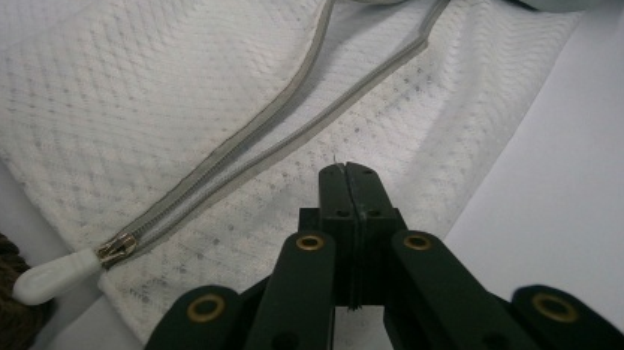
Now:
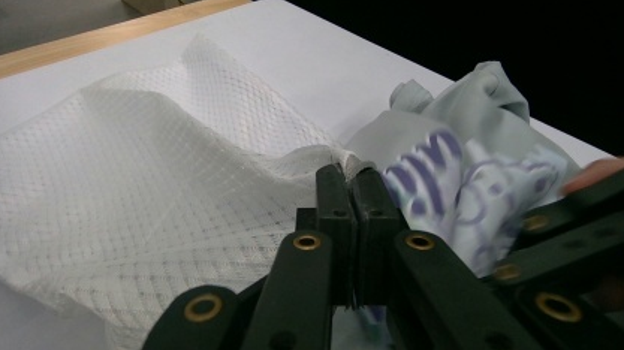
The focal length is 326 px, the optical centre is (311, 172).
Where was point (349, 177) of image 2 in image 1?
moved
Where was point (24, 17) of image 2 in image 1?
out of view
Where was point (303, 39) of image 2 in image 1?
out of view
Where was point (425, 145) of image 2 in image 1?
out of view
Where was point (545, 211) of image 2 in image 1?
out of view
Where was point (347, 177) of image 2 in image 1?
moved
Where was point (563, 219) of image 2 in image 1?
moved
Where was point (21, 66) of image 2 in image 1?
out of view
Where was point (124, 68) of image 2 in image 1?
out of view
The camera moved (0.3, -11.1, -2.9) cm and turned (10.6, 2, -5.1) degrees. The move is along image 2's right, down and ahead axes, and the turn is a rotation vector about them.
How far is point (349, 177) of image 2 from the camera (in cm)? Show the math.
In image 1: it moved, so can't triangulate
Estimated depth ≈ 10.9 cm
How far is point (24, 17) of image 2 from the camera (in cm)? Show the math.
In image 1: out of view, so can't triangulate
Estimated depth ≈ 144.2 cm
